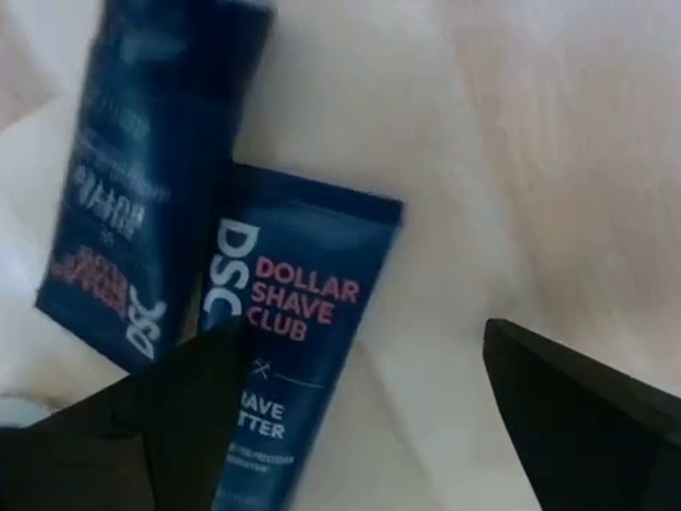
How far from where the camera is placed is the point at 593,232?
101mm

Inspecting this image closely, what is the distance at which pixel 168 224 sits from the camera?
0.313 ft

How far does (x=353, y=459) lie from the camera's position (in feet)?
0.434

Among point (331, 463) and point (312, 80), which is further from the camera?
point (331, 463)

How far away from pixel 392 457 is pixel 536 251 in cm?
7.0

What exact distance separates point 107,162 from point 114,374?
75 mm

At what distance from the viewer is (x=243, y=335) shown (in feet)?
0.326

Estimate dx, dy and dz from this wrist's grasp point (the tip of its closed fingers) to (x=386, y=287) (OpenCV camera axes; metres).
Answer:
(0.004, -0.011, 0.003)

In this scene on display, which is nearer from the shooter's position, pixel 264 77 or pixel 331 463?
pixel 264 77

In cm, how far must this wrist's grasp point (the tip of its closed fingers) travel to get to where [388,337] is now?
0.9

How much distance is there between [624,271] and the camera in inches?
4.04

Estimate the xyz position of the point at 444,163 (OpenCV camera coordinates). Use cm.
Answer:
(2.3, -2.0, 10.1)

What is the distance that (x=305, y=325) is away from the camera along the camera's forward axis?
0.103 m

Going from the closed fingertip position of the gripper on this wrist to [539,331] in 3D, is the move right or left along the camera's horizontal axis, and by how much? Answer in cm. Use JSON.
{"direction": "right", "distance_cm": 4.0}

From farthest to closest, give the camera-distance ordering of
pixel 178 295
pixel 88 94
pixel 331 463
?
1. pixel 331 463
2. pixel 178 295
3. pixel 88 94

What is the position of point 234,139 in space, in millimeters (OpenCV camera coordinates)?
(-23, -25, 99)

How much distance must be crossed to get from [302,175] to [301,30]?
0.100 ft

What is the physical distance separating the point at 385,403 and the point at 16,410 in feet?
0.378

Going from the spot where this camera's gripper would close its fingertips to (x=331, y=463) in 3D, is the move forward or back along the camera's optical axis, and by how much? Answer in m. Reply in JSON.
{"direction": "forward", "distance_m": 0.024}

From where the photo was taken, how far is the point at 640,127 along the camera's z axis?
0.093m

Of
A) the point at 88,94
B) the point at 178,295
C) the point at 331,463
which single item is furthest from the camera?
the point at 331,463

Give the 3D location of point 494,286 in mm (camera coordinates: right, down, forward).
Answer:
(36, 7, 108)

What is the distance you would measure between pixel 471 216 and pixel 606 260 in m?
0.031

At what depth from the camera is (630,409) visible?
0.065 meters

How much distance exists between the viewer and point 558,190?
0.099 meters

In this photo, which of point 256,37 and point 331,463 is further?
point 331,463

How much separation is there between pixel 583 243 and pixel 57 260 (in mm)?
125
